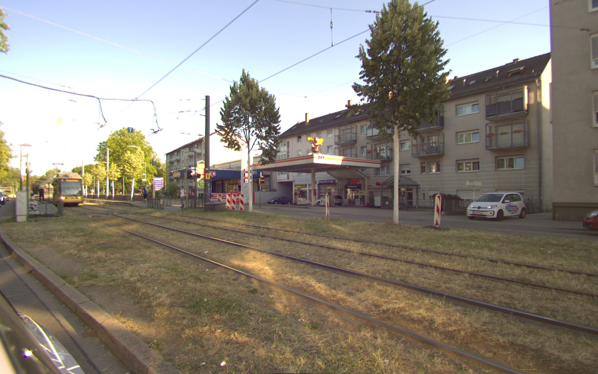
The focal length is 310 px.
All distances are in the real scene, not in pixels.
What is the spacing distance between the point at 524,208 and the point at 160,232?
18.7 m

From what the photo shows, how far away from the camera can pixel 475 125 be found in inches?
1259

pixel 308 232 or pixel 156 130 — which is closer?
pixel 308 232

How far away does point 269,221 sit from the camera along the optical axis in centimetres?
1476

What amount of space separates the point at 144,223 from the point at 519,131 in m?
31.0

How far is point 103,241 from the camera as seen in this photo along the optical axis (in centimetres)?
891

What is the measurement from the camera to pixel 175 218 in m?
18.2

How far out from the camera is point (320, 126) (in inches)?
2019

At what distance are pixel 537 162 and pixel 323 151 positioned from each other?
27659mm

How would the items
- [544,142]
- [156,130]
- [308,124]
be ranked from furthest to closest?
[308,124], [544,142], [156,130]

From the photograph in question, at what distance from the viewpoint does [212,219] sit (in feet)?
55.4

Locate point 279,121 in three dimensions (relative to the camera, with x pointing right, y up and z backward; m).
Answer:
(-0.90, 3.68, -18.24)

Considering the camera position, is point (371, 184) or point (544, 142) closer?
point (544, 142)

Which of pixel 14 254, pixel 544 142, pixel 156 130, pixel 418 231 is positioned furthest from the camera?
pixel 544 142

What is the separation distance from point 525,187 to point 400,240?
27.0 meters

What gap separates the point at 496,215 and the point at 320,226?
10112mm

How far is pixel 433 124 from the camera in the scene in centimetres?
1110

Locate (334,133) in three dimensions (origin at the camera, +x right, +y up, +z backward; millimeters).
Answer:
(6210, 7744, -47352)

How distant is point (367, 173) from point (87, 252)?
38.6 meters

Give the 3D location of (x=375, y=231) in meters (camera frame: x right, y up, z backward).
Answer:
(2.79, -1.51, -10.66)

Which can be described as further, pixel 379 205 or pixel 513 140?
pixel 379 205

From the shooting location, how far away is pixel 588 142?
581 inches

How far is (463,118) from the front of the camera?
3293cm
